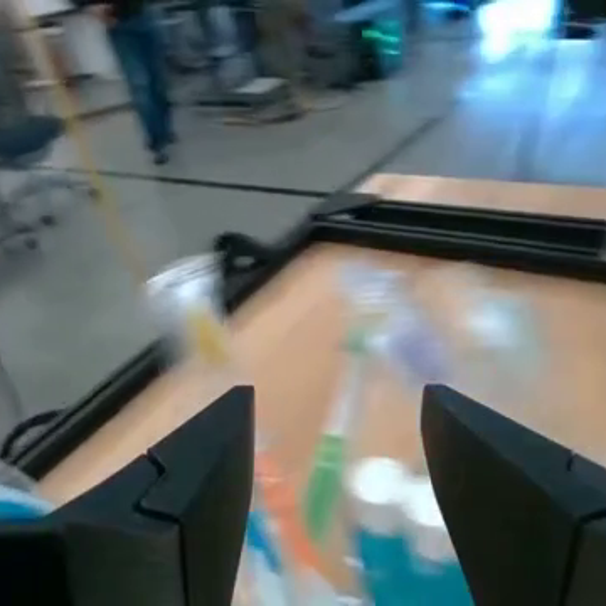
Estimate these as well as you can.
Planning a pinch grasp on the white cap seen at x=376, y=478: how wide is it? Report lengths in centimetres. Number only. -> 2.0
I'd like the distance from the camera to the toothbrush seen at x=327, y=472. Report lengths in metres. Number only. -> 0.223
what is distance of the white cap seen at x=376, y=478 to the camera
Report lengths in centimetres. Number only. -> 20.9
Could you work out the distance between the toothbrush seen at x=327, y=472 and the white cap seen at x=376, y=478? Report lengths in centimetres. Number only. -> 2.2
